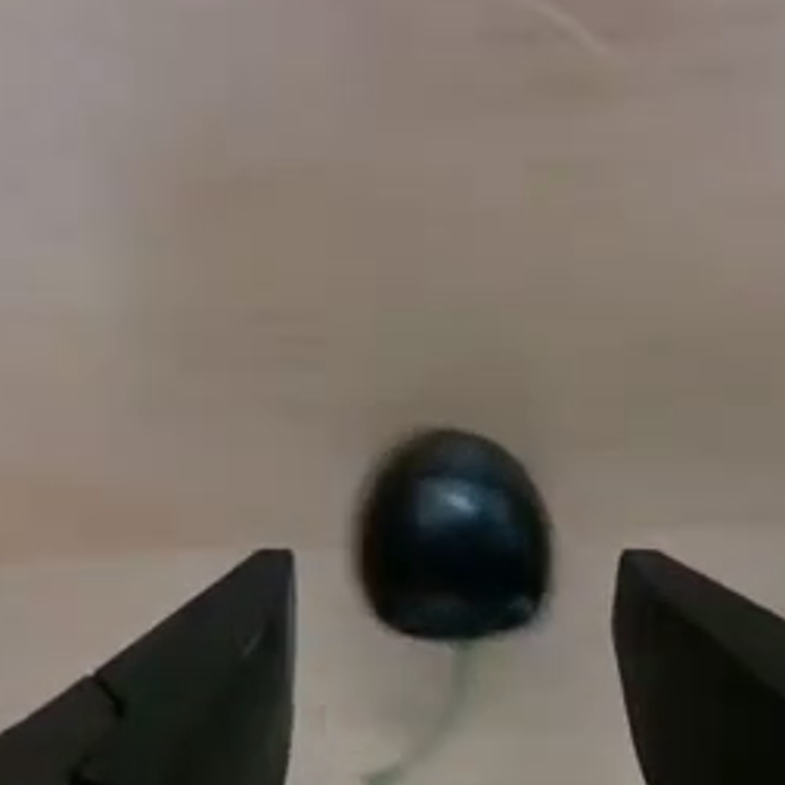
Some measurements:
width of the small dark berry at [454, 535] = 2 centimeters
the small dark berry at [454, 535] camera distance = 12 centimeters
